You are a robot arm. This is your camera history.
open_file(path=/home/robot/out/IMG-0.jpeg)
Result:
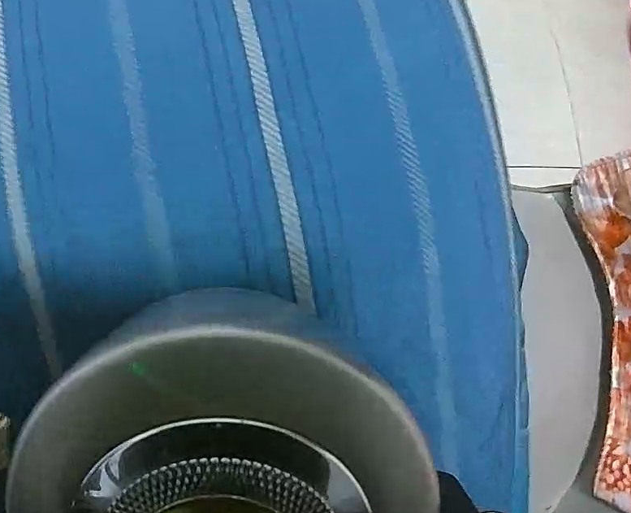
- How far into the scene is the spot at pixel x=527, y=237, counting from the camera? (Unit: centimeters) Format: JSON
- {"answer_cm": 47.9}
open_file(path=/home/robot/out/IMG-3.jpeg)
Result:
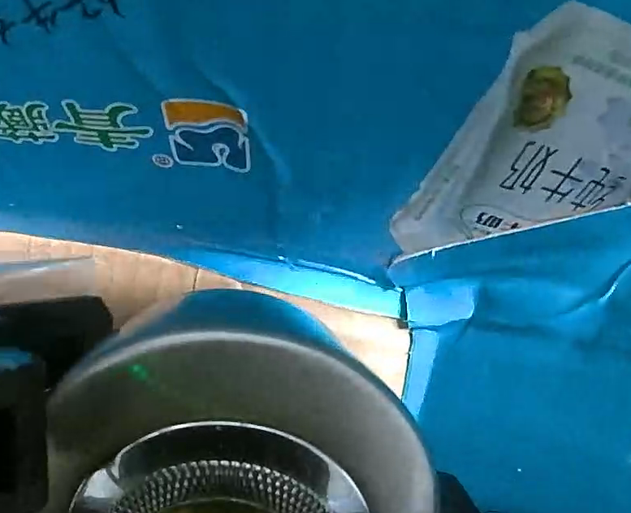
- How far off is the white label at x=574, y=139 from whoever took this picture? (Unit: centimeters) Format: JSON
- {"answer_cm": 7.2}
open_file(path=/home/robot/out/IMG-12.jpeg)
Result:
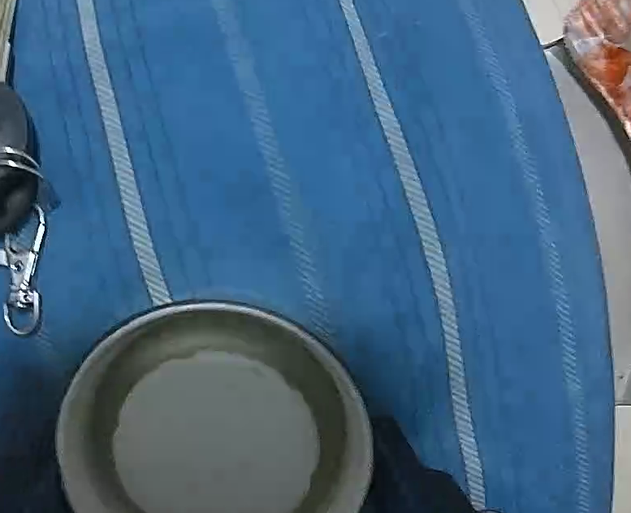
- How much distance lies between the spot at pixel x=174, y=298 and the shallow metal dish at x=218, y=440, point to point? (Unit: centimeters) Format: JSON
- {"answer_cm": 3.7}
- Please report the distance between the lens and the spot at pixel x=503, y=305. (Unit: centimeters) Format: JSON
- {"answer_cm": 12.6}
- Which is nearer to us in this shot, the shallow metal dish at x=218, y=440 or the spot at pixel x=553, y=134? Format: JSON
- {"answer": "shallow metal dish at x=218, y=440"}
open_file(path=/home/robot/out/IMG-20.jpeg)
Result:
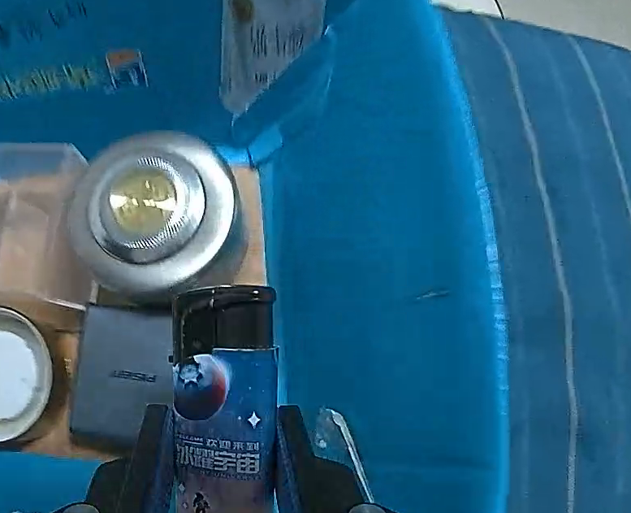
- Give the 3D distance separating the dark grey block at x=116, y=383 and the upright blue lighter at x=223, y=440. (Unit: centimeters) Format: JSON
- {"answer_cm": 10.1}
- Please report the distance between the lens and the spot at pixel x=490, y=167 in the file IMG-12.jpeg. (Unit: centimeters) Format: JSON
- {"answer_cm": 12.8}
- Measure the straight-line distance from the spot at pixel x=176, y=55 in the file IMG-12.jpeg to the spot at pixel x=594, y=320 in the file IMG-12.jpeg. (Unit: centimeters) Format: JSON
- {"answer_cm": 13.6}
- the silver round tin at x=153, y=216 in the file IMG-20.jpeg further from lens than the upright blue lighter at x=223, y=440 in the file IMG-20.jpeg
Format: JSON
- {"answer": true}
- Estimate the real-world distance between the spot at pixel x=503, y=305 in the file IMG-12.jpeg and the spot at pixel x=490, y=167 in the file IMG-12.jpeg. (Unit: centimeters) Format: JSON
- {"answer_cm": 3.6}
